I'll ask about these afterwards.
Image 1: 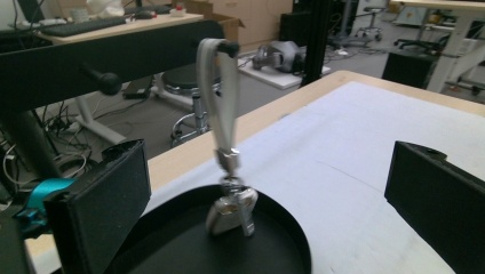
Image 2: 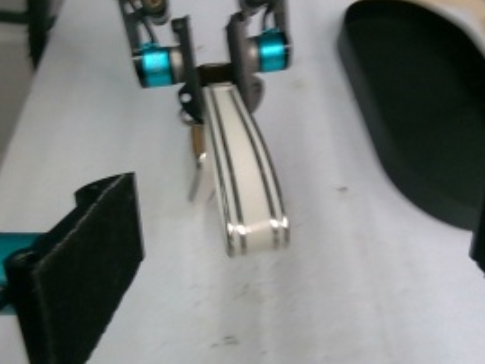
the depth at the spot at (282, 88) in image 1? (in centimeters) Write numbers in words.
two hundred twenty centimetres
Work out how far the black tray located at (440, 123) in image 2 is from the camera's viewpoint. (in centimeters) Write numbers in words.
thirty-nine centimetres
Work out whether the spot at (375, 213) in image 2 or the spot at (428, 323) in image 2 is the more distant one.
the spot at (375, 213) in image 2
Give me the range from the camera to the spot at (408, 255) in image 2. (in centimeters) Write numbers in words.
twenty-nine centimetres
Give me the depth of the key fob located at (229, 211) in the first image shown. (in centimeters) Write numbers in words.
twenty-four centimetres
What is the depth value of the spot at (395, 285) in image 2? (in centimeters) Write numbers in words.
twenty-eight centimetres
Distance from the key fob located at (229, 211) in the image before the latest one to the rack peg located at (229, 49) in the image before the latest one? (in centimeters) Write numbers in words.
sixteen centimetres
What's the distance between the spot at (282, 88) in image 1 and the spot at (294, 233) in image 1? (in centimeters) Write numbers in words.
two hundred six centimetres
